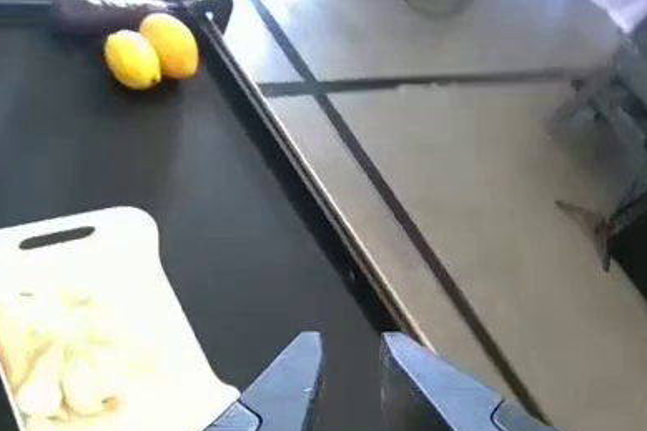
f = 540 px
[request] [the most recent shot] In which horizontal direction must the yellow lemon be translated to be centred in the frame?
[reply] right
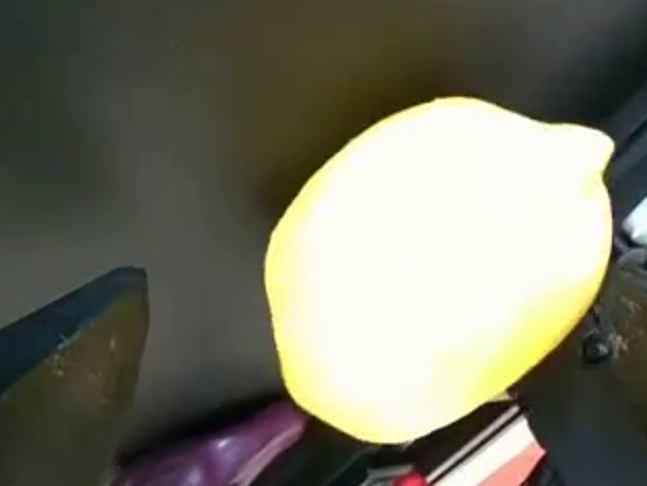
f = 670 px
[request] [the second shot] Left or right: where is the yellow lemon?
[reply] right
